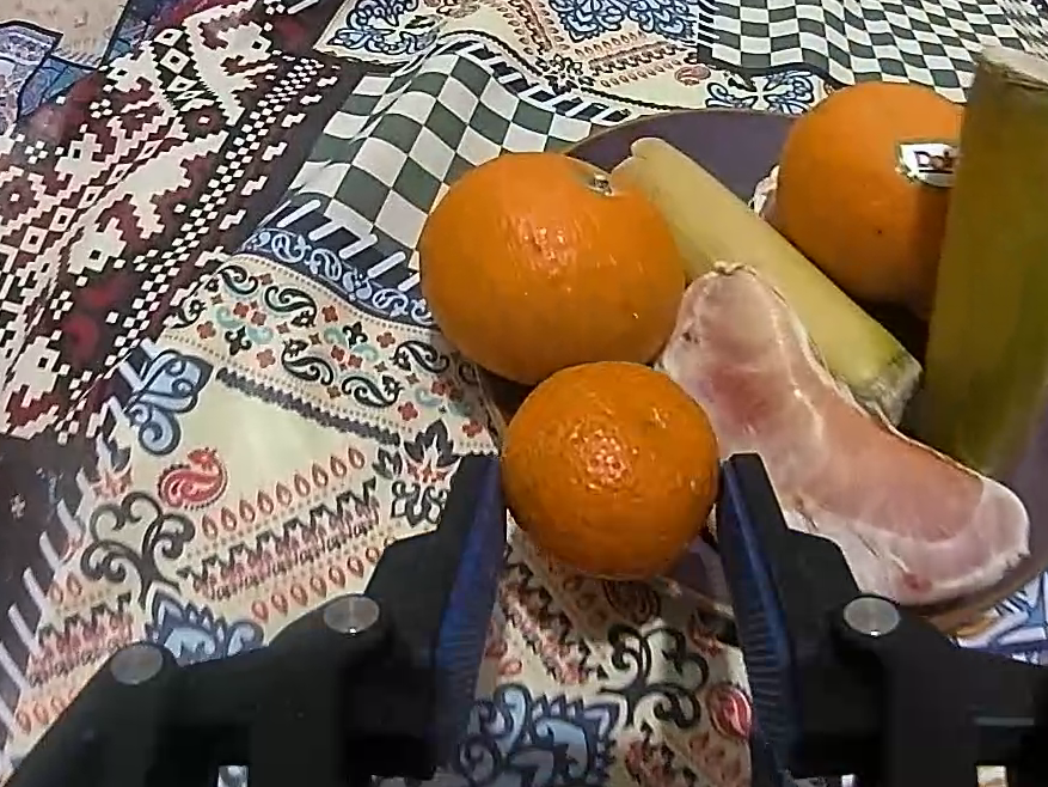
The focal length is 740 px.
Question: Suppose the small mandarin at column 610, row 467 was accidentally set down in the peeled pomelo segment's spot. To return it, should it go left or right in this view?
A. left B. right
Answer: A

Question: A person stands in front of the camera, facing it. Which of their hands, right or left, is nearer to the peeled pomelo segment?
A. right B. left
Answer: B

